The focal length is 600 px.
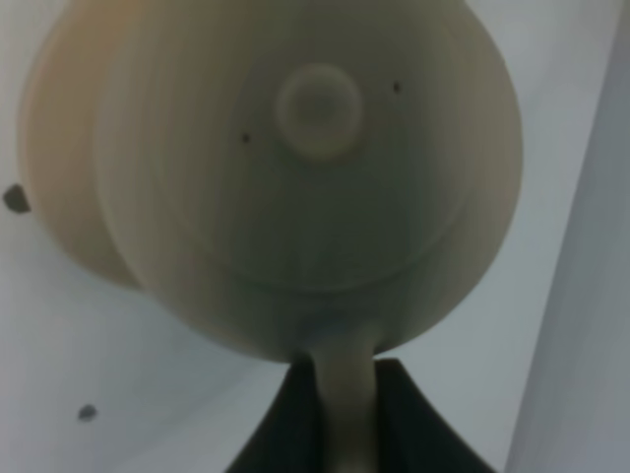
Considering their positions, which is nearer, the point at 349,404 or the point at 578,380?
the point at 349,404

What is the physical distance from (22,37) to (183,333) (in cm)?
11.6

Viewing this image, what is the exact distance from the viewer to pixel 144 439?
240mm

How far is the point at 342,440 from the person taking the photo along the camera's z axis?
3.92 inches

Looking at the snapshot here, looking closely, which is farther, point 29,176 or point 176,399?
point 176,399

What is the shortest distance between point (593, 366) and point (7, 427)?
15.80 inches

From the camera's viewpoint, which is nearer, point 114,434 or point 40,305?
point 40,305

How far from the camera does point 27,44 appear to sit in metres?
0.153

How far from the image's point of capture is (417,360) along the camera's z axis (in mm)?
327

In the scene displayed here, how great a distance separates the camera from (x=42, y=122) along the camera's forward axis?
0.528 ft

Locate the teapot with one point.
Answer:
[315,167]

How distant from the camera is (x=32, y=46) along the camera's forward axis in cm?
15.4

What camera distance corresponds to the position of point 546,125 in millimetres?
291

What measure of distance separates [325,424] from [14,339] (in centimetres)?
13.0

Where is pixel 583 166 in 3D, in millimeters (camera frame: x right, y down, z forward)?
(144, -39, 328)

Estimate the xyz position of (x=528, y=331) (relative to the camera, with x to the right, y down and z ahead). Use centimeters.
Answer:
(13.4, 5.9, 38.4)

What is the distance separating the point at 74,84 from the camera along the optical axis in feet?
0.525

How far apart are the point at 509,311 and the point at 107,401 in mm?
236
